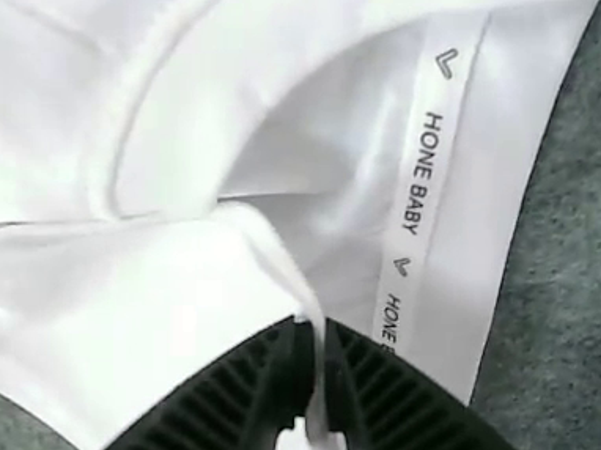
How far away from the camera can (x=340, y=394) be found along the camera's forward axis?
0.386 feet

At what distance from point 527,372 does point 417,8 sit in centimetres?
9.6

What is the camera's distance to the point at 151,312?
0.176 m

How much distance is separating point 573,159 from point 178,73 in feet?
0.266

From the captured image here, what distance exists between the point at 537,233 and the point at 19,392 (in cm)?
14.4

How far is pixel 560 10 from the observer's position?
12.5 cm

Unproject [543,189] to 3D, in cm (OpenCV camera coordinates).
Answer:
(5.1, -0.7, 14.6)

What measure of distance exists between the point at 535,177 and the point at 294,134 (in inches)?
1.98

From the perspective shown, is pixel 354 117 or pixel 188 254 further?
pixel 188 254

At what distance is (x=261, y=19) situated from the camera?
0.137m

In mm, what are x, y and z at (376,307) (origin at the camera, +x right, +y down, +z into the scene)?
(18, 19, 165)

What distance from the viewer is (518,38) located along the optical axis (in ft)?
0.419

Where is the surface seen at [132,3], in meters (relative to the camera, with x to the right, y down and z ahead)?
(-0.032, -0.042, 0.142)

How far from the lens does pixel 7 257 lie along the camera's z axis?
0.177 metres

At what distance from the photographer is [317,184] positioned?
0.152m

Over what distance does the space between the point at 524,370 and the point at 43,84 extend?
0.128 metres

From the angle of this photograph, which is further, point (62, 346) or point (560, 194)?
point (62, 346)

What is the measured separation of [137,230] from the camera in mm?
167

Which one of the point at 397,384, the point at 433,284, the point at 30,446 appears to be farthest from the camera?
the point at 30,446

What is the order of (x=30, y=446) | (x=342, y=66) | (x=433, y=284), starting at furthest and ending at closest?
(x=30, y=446), (x=433, y=284), (x=342, y=66)

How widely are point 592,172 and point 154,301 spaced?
104mm

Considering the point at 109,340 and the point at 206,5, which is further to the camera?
the point at 109,340

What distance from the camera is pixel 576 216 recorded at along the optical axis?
14.8 cm
